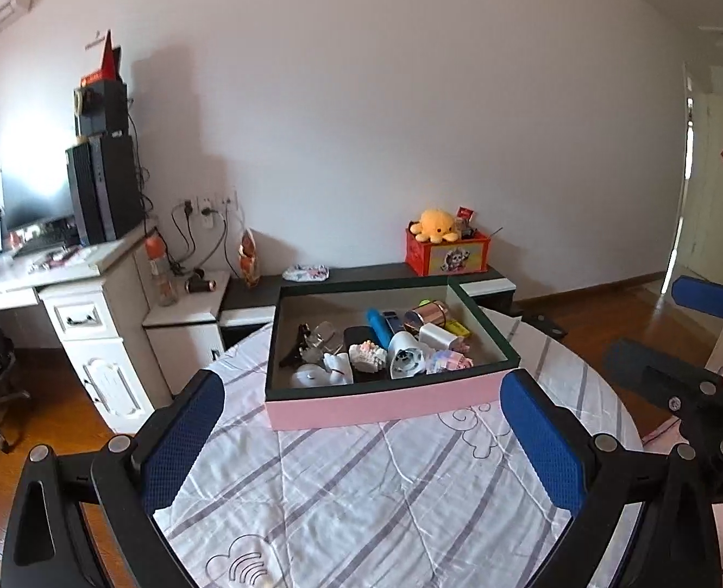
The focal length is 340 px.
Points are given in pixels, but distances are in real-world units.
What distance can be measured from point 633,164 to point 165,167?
2.810 metres

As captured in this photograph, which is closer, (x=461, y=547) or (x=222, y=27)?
(x=461, y=547)

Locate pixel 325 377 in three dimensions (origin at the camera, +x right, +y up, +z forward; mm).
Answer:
(-39, -92, 356)

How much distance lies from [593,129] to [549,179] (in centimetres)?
50.8

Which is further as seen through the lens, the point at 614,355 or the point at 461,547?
the point at 461,547

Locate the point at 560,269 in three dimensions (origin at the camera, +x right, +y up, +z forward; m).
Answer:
(1.249, 0.136, 1.834)

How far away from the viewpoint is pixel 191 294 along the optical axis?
1.195 metres

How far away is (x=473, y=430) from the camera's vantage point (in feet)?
1.075

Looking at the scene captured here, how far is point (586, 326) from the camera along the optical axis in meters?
1.701

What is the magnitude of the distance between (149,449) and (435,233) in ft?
4.378

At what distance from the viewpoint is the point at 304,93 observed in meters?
1.157

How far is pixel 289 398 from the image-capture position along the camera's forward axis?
316 millimetres

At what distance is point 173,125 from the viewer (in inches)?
42.62

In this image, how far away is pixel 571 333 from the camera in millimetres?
1650

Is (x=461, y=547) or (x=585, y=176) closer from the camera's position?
(x=461, y=547)

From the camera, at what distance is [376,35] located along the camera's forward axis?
109.6 cm

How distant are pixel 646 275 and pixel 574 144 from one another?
159.8 centimetres

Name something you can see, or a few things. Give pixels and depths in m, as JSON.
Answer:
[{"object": "white figurine", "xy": [321, 371], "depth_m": 0.361}, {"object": "blue tube", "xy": [379, 326], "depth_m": 0.473}, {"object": "box", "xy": [384, 407], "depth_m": 0.338}, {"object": "striped tablecloth", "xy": [368, 505], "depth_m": 0.255}, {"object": "black hair clip", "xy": [298, 350], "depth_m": 0.440}, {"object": "white charger", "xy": [435, 335], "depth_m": 0.421}]
